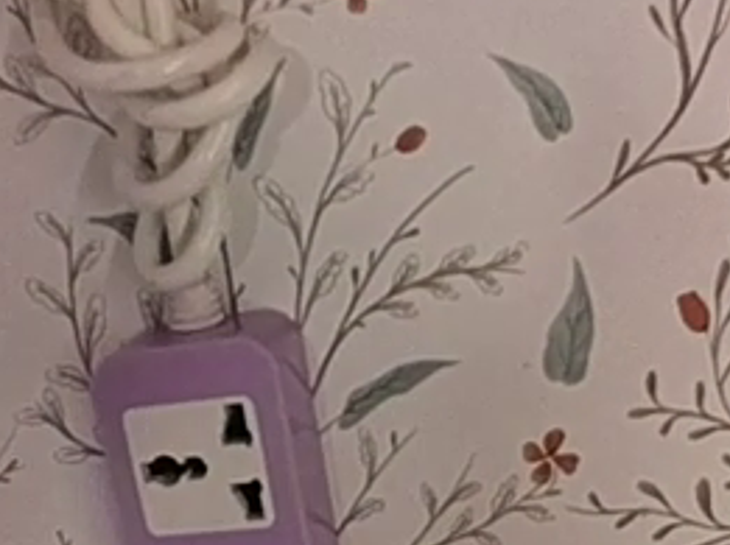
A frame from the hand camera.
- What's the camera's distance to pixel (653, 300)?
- 237 mm.
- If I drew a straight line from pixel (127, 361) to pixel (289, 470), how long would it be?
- 47 mm.
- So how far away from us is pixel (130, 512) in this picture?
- 231 mm.
